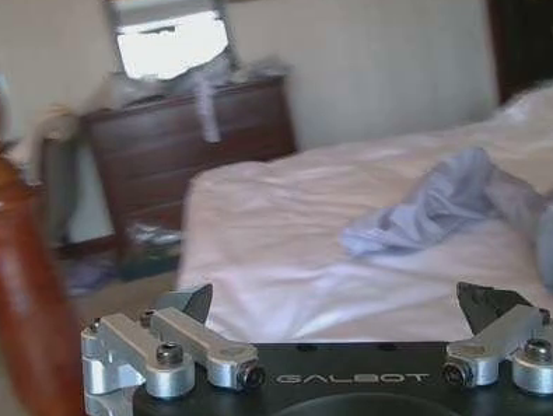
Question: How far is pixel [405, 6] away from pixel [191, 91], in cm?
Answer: 164.5

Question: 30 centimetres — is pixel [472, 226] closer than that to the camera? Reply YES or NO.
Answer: NO

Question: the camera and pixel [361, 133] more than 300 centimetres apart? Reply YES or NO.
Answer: YES

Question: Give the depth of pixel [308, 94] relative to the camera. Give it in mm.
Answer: 3722

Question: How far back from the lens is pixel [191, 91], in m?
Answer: 3.147

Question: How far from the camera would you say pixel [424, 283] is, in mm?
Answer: 665

